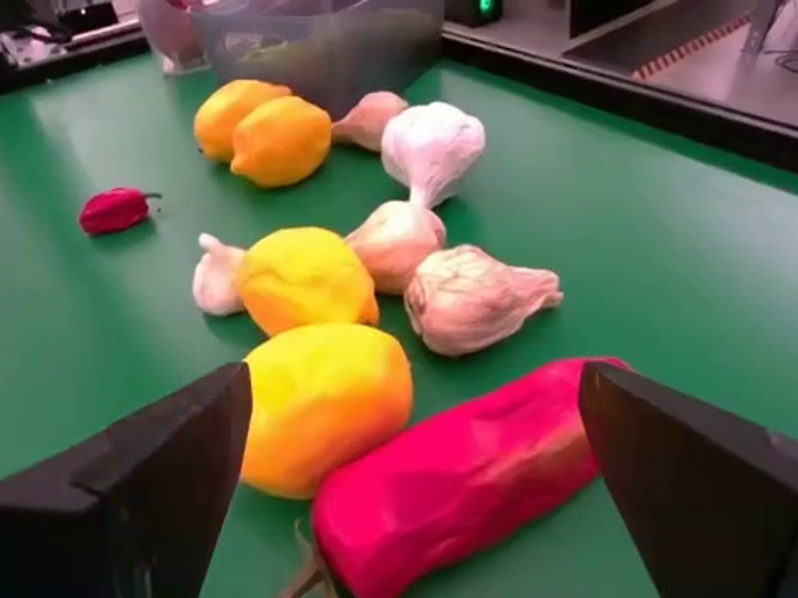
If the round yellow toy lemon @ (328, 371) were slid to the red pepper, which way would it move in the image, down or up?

Up

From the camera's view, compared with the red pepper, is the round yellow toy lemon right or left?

Right

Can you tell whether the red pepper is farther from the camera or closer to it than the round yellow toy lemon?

Farther

